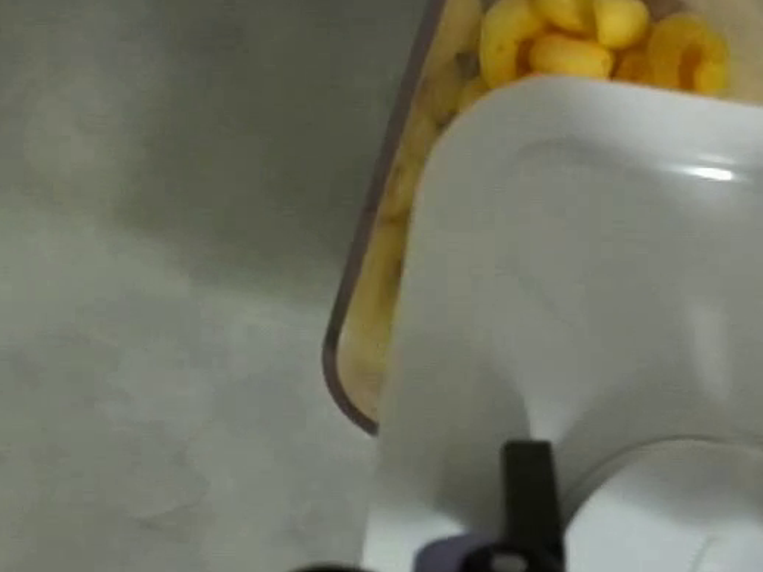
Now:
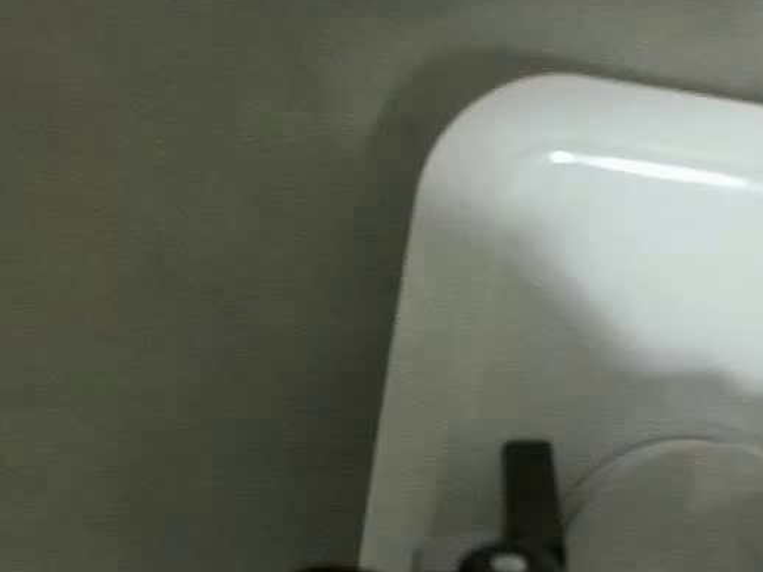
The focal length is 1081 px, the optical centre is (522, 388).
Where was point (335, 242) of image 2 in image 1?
out of view
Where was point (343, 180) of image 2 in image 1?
out of view
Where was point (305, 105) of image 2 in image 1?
out of view
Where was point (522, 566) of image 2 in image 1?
on the gripper
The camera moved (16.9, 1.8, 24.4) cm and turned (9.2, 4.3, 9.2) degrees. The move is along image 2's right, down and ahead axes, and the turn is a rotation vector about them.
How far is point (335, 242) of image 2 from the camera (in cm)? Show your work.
Same point in image 1: out of view, so can't triangulate
Estimated depth ≈ 20.5 cm
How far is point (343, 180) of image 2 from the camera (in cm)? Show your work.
Same point in image 1: out of view, so can't triangulate
Estimated depth ≈ 20.5 cm
